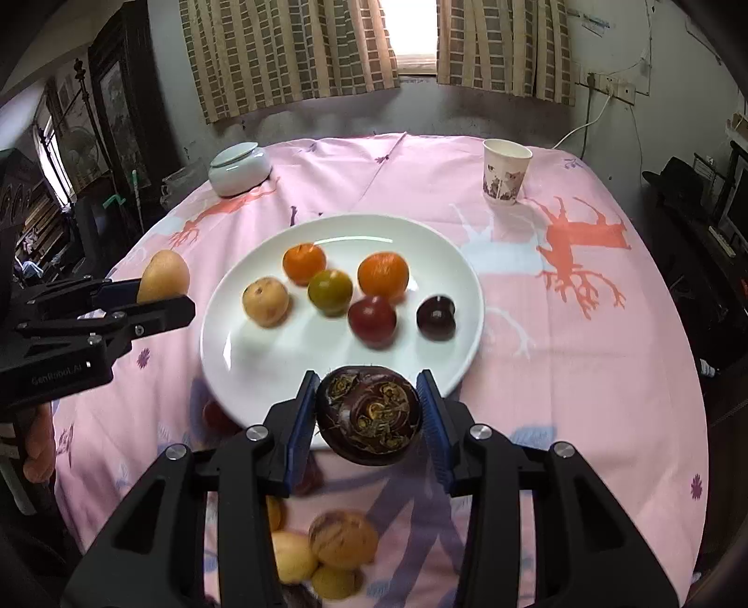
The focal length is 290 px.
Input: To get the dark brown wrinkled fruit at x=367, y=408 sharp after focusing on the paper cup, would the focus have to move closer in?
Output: Yes
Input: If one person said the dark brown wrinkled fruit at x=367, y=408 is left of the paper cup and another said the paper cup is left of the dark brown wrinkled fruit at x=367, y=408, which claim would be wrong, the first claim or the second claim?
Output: The second claim
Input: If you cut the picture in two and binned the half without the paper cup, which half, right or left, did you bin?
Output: Left
